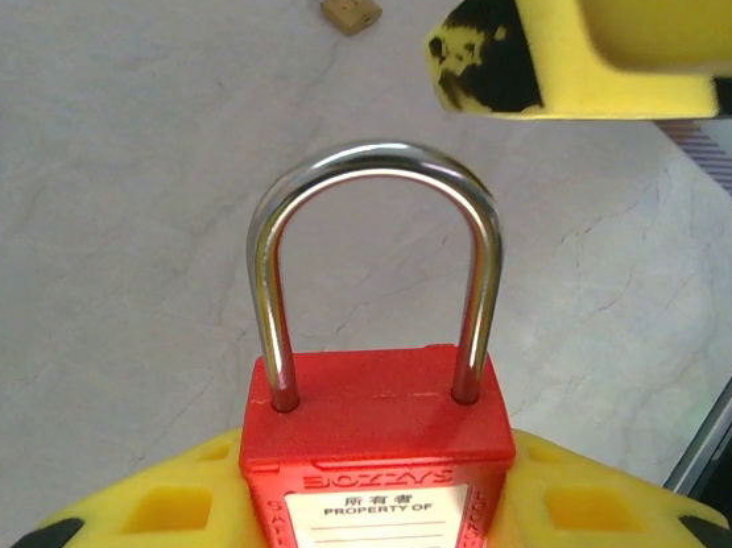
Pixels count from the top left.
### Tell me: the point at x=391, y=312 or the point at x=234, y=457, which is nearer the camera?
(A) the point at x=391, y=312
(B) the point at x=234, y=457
B

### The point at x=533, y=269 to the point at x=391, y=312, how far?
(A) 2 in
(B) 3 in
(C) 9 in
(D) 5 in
D

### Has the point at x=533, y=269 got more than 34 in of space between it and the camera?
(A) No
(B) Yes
A

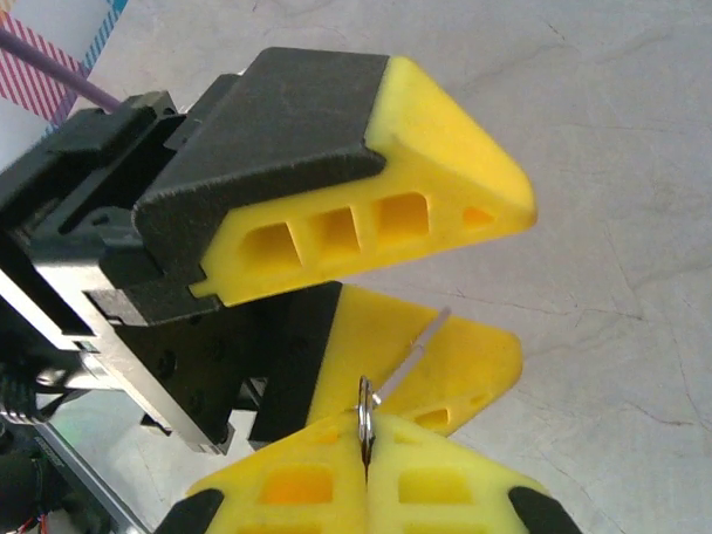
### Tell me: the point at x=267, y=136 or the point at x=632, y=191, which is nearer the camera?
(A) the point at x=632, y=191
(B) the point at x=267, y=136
B

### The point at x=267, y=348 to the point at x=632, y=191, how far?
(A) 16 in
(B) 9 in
B

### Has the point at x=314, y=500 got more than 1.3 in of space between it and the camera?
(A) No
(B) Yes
B

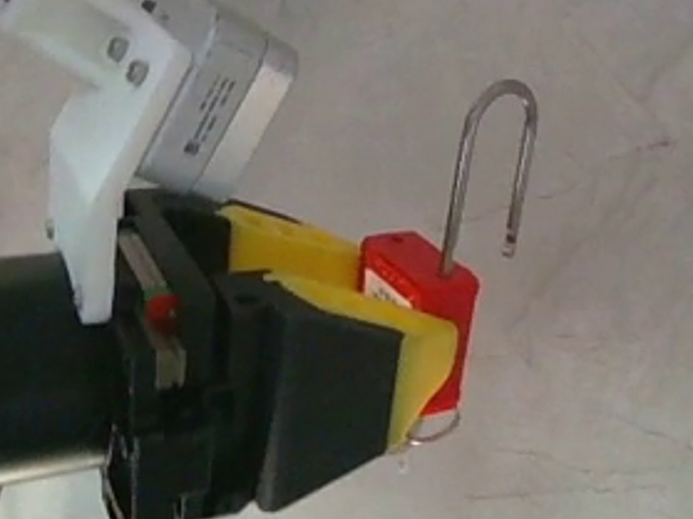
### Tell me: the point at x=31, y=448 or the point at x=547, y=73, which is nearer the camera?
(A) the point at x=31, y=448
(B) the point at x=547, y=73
A

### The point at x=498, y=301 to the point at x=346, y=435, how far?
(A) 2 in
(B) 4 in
B

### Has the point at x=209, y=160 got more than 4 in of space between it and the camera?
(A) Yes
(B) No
A

